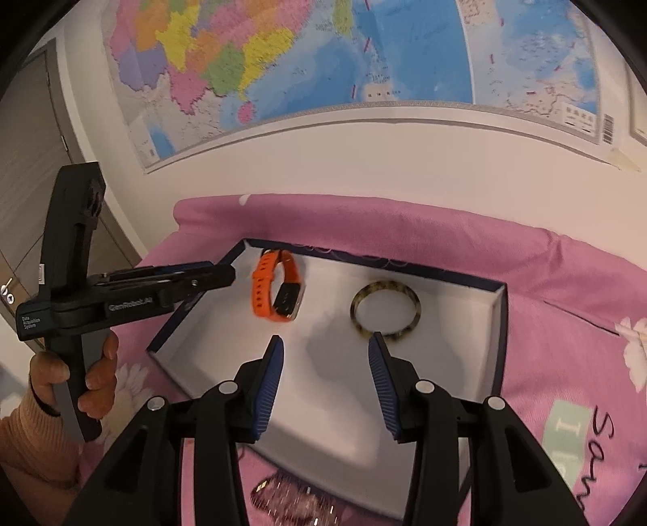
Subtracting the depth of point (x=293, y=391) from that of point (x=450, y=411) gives -120 mm.
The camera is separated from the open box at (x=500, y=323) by 156 mm.
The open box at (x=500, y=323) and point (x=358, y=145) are 225 mm apart.
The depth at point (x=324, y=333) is 213 mm.
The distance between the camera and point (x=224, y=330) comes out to 241 mm.
